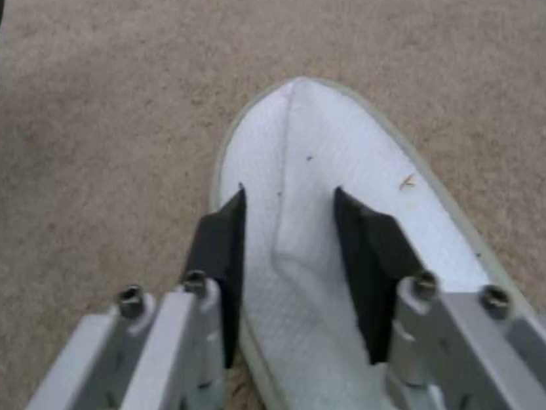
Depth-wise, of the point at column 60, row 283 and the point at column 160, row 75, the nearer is the point at column 60, row 283.
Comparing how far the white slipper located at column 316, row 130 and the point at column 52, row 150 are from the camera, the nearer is the white slipper located at column 316, row 130.
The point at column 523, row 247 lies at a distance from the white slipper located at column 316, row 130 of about 121 millimetres.
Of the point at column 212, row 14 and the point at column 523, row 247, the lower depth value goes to the point at column 523, row 247.
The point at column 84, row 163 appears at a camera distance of 210 millimetres.
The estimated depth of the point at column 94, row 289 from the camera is 160 millimetres.
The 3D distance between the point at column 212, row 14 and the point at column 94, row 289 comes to 250 millimetres.
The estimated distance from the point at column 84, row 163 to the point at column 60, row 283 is 72 millimetres.
